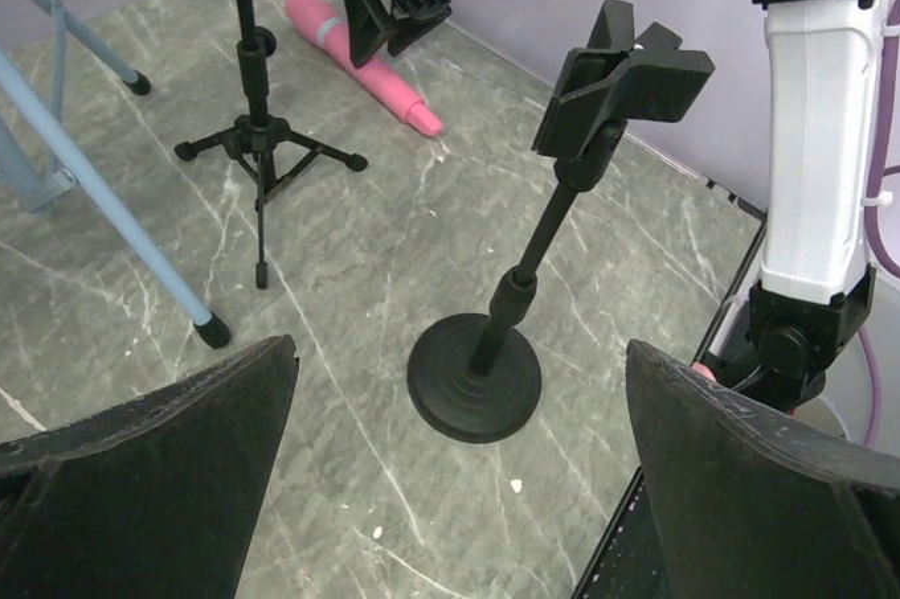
After a 0.5 m push forward along its pointing axis, is the end effector still shy of the tripod at (258, 132)? (yes/no)
=> no
Relative to the hand, does the tripod at (258, 132) fall on the left or right?
=> left
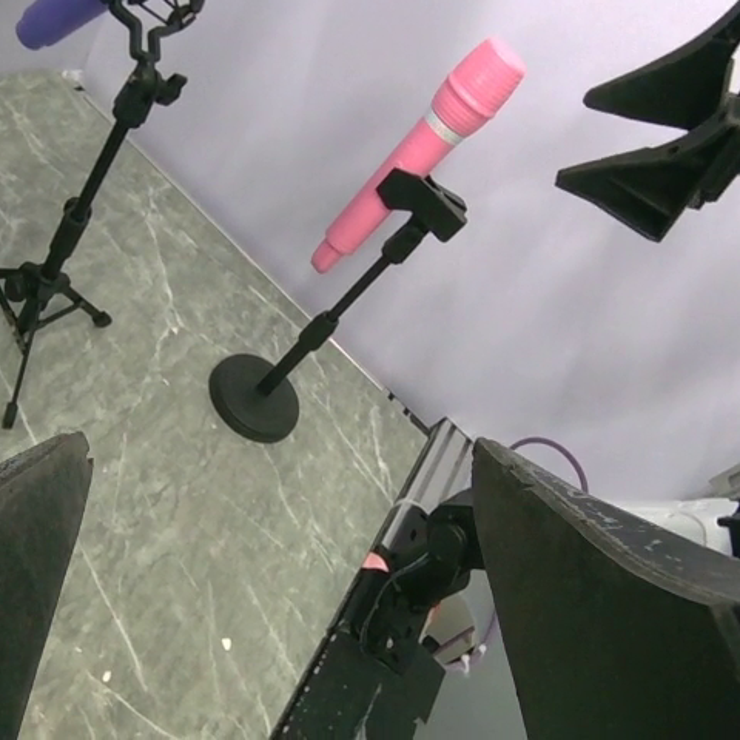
After a 0.8 m push forward along its pointing axis, is the end effector still shy of the pink microphone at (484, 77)? (yes/no)
=> no
Relative to the hand, does the pink microphone fall on the left or right?
=> right
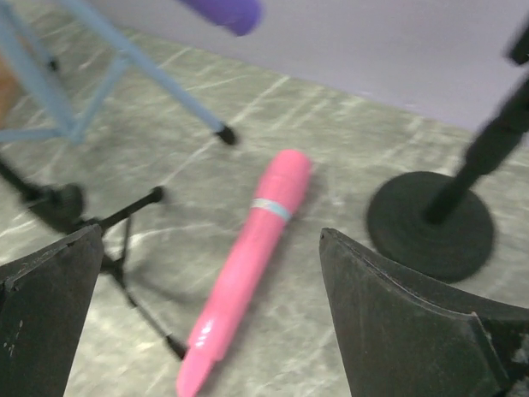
After a 0.19 m push forward along its pointing axis, is the end effector still shy of the tripod at (434, 234)? (yes/no)
=> no
Relative to the hand, does the pink microphone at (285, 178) fall on the left or right?
=> right
